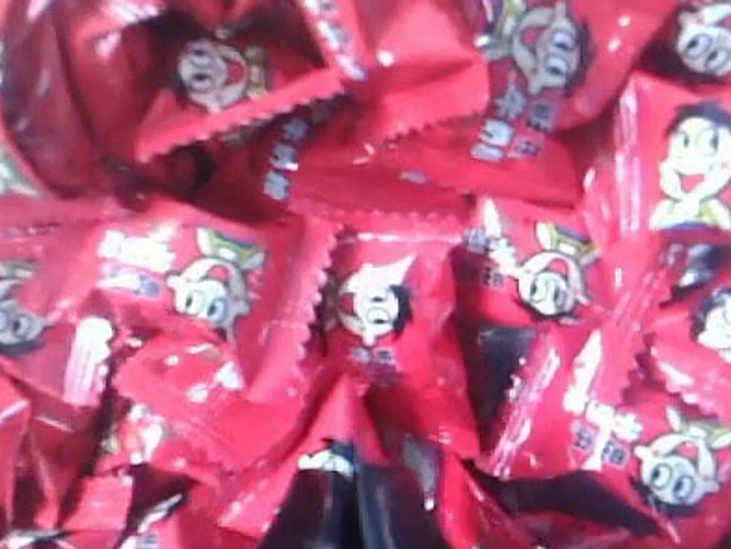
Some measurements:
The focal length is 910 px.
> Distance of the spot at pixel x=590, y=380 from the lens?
Approximately 0.142 m
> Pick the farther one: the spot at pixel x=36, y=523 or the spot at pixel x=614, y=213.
The spot at pixel x=36, y=523
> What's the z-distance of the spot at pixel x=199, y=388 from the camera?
Approximately 0.145 m
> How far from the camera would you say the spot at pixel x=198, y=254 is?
Approximately 0.134 m
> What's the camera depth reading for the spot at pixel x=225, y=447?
Approximately 0.146 m
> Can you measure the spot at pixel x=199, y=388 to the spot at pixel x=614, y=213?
Approximately 0.069 m
